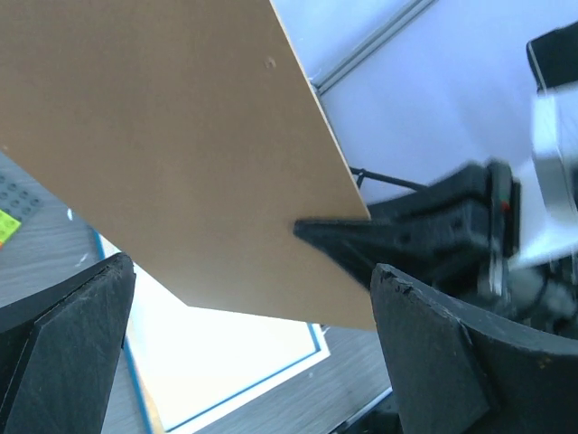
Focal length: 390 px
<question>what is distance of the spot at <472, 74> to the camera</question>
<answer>About 0.838 metres.</answer>
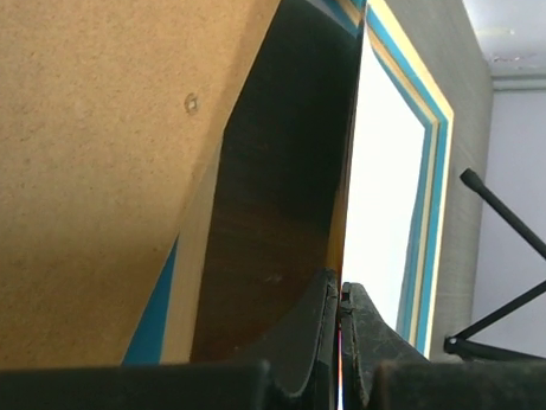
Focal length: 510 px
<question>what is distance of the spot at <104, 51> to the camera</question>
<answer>About 0.119 metres.</answer>
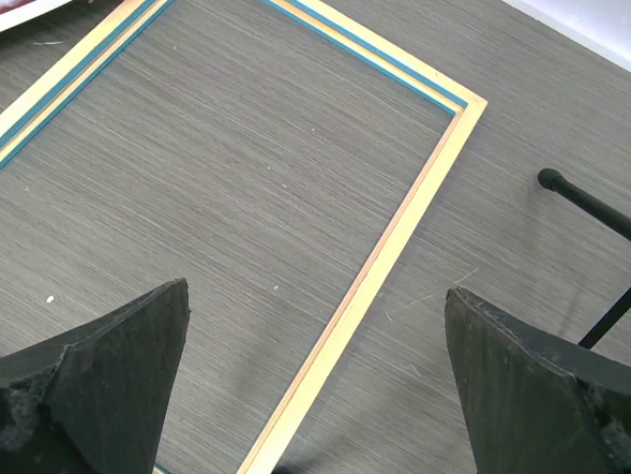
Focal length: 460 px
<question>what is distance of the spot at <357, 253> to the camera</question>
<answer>About 0.398 metres.</answer>
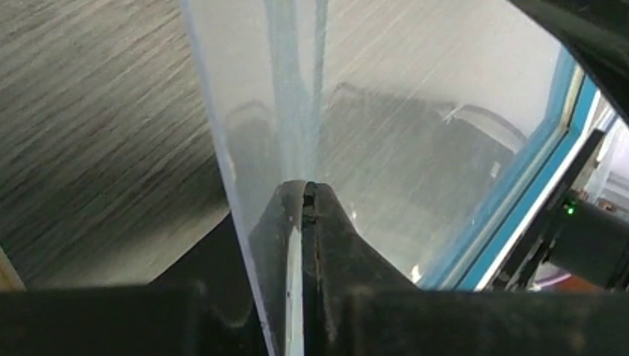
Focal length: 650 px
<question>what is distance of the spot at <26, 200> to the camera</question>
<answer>About 0.098 metres.</answer>
